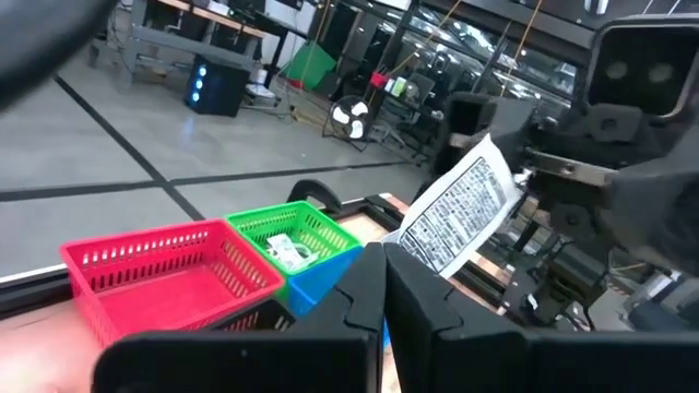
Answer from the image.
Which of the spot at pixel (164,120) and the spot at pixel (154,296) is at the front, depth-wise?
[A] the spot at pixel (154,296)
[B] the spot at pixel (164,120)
[A] the spot at pixel (154,296)

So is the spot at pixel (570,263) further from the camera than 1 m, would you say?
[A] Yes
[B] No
[B] No

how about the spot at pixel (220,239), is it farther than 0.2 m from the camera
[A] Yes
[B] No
[A] Yes

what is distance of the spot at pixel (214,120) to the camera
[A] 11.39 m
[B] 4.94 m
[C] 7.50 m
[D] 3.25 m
[D] 3.25 m

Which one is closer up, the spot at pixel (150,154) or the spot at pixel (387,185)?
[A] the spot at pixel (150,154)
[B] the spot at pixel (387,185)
[A] the spot at pixel (150,154)

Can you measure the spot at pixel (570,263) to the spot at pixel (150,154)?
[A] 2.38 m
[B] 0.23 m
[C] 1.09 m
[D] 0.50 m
[A] 2.38 m

